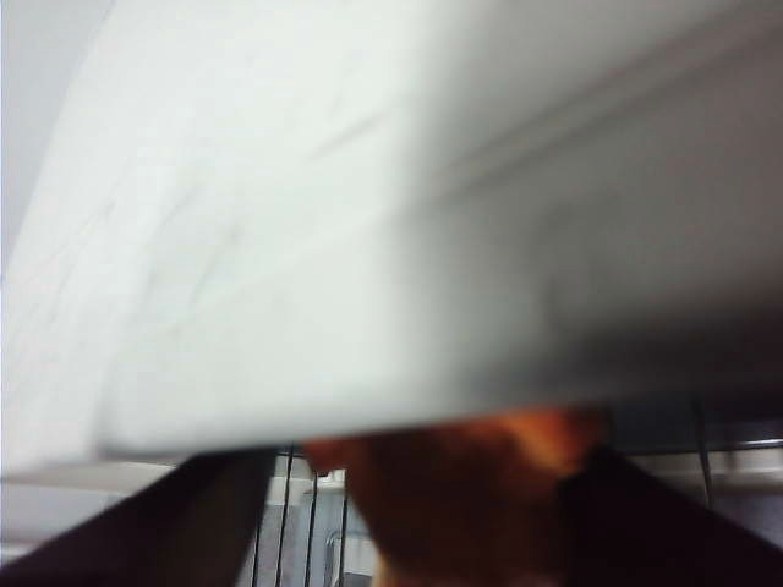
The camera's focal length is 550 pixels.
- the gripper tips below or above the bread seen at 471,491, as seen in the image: Above.
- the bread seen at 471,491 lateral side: Right.
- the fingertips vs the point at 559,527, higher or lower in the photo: Higher.
